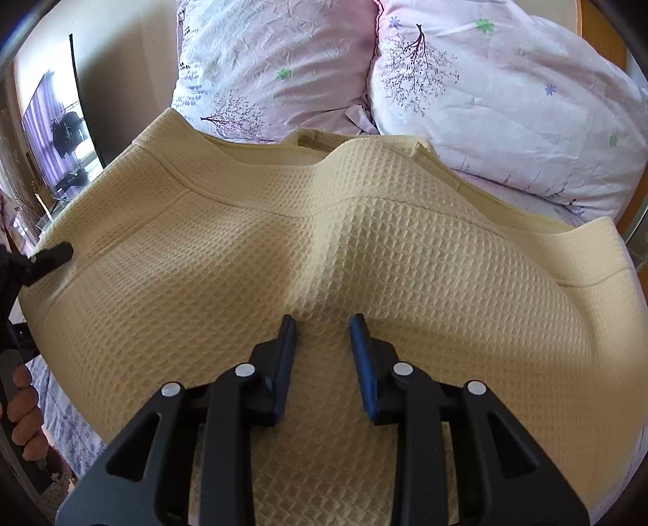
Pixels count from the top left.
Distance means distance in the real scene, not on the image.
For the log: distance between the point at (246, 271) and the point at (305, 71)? approx 32.9 cm
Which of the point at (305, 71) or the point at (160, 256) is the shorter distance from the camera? Looks like the point at (160, 256).
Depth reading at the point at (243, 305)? 11.1 cm, roughly.
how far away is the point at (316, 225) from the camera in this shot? Around 14.0 cm.
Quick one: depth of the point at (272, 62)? Roughly 27.8 cm.
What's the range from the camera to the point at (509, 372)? The point at (509, 372) sits about 8.9 cm away.
